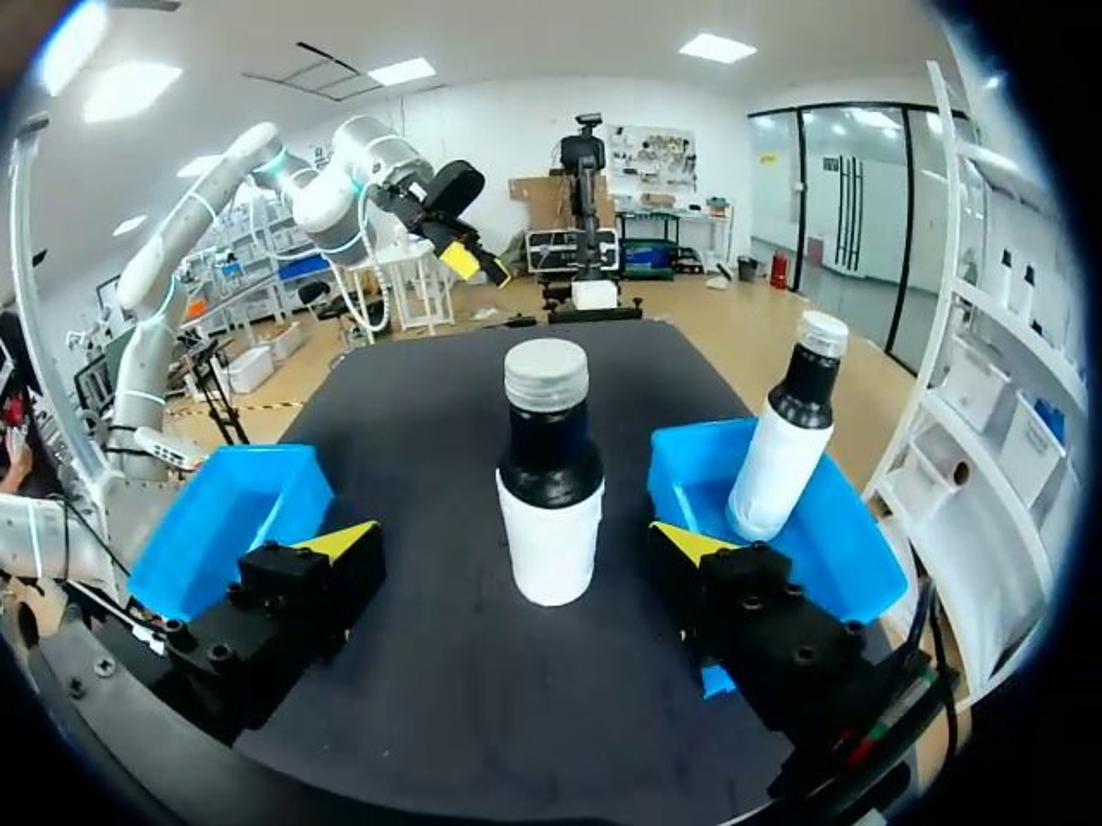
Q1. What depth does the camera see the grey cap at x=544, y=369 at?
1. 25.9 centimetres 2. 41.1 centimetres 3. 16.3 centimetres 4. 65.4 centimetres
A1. 3

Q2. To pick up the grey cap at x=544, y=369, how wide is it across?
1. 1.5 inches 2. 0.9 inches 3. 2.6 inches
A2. 1

